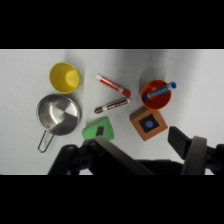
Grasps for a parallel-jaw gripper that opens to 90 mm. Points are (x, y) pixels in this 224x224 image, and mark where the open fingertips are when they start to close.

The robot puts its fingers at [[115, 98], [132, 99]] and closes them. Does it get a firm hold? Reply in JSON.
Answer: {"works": false, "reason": "blocked"}

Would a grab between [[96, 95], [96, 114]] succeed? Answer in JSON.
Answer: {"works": false, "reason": "off_balance"}

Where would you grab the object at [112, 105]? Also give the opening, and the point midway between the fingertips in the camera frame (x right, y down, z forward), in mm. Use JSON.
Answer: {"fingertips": [[117, 97], [120, 108]], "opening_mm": 41, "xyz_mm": [23, -35, 415]}

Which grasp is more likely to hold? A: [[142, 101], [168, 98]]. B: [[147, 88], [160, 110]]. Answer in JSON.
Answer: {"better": "B", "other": "finger_hits_object"}

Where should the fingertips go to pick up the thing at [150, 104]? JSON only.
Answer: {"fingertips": [[152, 86], [166, 111]]}

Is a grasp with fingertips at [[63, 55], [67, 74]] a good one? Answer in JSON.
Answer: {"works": true}

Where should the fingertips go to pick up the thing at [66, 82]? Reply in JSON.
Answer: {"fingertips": [[70, 80], [79, 98]]}

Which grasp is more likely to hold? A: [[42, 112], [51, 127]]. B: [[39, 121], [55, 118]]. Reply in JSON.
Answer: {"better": "B", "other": "too_narrow"}

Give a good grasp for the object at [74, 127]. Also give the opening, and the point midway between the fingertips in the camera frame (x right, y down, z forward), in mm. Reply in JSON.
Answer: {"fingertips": [[38, 96], [52, 111]], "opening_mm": 67, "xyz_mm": [-226, -33, 411]}

